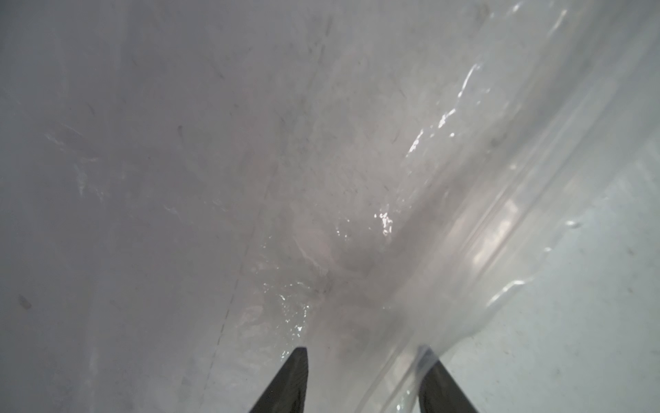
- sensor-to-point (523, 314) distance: 9.6 cm.
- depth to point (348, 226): 9.9 cm.
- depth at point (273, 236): 10.9 cm.
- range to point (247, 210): 10.8 cm.
